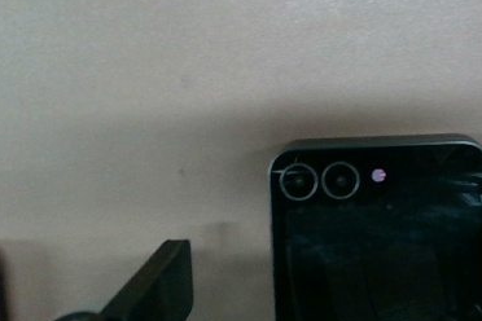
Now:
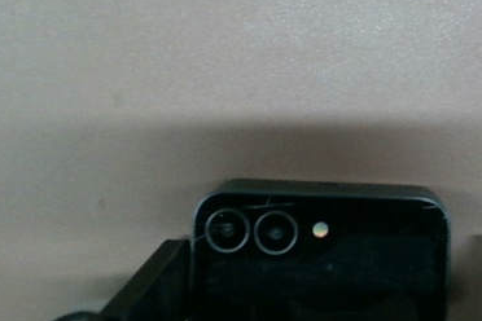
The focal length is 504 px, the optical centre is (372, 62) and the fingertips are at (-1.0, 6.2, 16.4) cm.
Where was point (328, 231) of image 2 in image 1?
[385, 176]
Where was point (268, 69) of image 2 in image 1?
[313, 40]
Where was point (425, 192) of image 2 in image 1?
[466, 137]
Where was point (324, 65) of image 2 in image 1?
[362, 32]
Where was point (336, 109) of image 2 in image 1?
[376, 71]
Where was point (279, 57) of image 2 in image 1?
[321, 29]
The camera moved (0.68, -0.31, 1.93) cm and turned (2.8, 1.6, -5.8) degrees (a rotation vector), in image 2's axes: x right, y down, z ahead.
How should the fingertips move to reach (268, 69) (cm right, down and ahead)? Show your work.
Same point in image 1: (313, 40)
Lens distortion: small
Corrected for the turn = (313, 40) rotated by (-2.8, -1.6, 5.8) degrees = (300, 58)
Parallax in x = 300 - 268 = 32 px
Pixels from centre = 300 - 372 = -72 px
Depth = (focal length * move right - pixels from centre * move ahead) / parallax = (504 * 0.68 - (-72) * 1.93) / 32 = (342.72 - (-138.96)) / 32 = 481.68 / 32 = 15.1 cm
Right of the camera = (x - centre x) * depth / focal length = (268 - 372) * 15.1 / 504 = -3.1 cm
Down from the camera = (y - centre y) * depth / focal length = (69 - 62) * 15.1 / 504 = 0.2 cm
Offset = (right, down, depth) - fingertips = (-3.1, 0.2, 15.1) - (-1.0, 6.2, 16.4) = (-2.1, -6.0, -1.3) cm
Between the fingers? no
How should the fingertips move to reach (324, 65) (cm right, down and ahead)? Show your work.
Same point in image 1: (362, 32)
Lens distortion: small
Corrected for the turn = (362, 32) rotated by (-2.8, -1.6, 5.8) degrees = (350, 55)
Parallax in x = 350 - 324 = 26 px
Pixels from centre = 350 - 372 = -22 px
Depth = (focal length * move right - pixels from centre * move ahead) / parallax = (504 * 0.68 - (-22) * 1.93) / 26 = (342.72 - (-42.46)) / 26 = 385.18 / 26 = 14.8 cm
Right of the camera = (x - centre x) * depth / focal length = (324 - 372) * 14.8 / 504 = -1.4 cm
Down from the camera = (y - centre y) * depth / focal length = (65 - 62) * 14.8 / 504 = 0.1 cm
Offset = (right, down, depth) - fingertips = (-1.4, 0.1, 14.8) - (-1.0, 6.2, 16.4) = (-0.4, -6.1, -1.6) cm
Between the fingers? no
